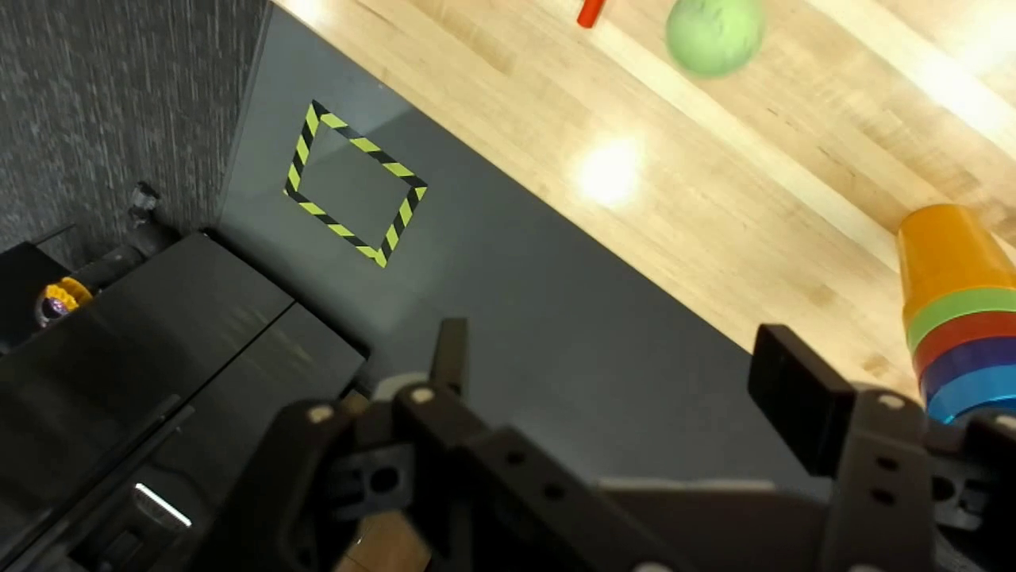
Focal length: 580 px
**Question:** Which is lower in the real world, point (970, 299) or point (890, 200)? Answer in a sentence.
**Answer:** Of point (970, 299) and point (890, 200), point (890, 200) is lower.

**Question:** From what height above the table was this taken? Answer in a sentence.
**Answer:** The lens's height over the table is 57 centimetres.

